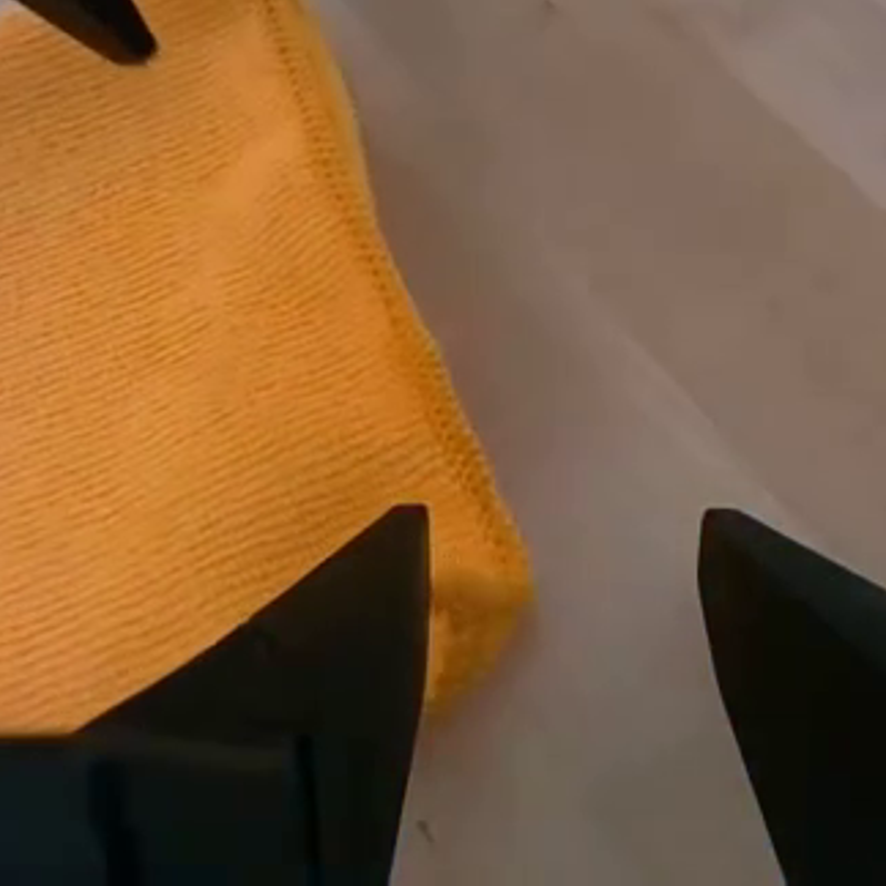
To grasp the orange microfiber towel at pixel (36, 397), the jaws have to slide left.
